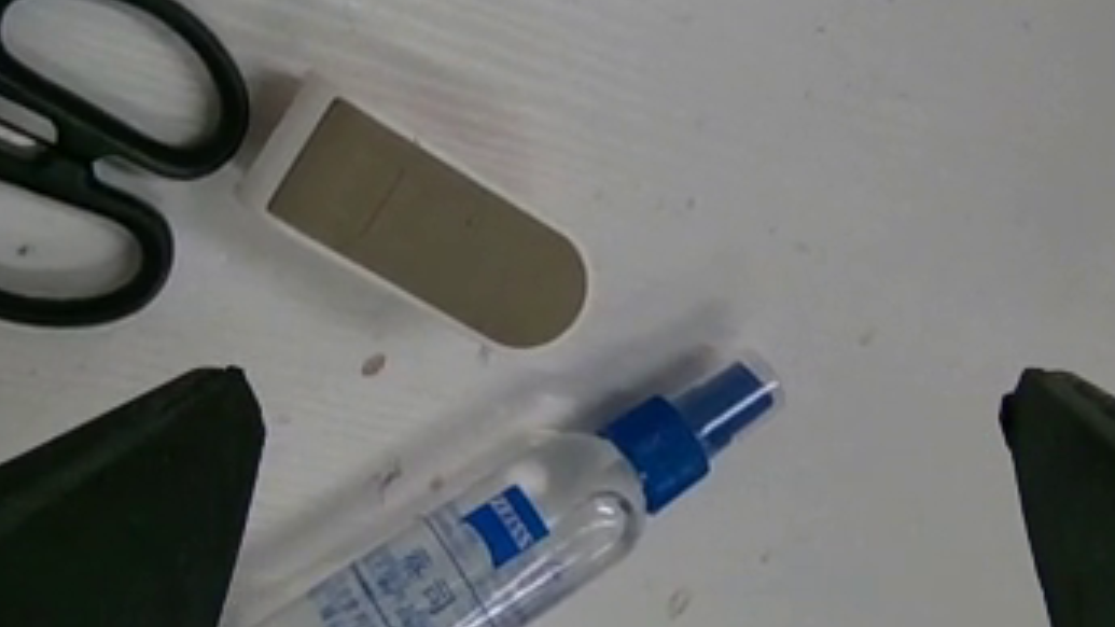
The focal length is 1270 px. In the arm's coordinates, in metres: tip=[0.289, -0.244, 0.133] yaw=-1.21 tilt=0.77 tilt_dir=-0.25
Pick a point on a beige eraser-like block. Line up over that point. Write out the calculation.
Beige eraser-like block: pixel (344, 182)
Going straight down, the gripper lands at: (403, 226)
Error right in the picture ≈ -0.009 m
Error up in the picture ≈ 0.009 m
Picture right, in the arm's axes = (cos(yaw), sin(yaw)) = (cos(-1.21), sin(-1.21)) = (0.353, -0.936)
Picture up, in the arm's axes = (-sin(yaw), cos(yaw)) = (0.936, 0.353)
Move = error right × picture right + error up × picture up = -0.009 × (0.353, -0.936) + 0.009 × (0.936, 0.353) = (0.005, 0.012) m
Goal = tip + move = (0.289, -0.244) + (0.005, 0.012) = (0.294, -0.232) m
Length of the move = √(0.005² + 0.012²) = 0.013 m
Lined up before moving (within 0.02 m)? 0.013 < 0.02, so yes
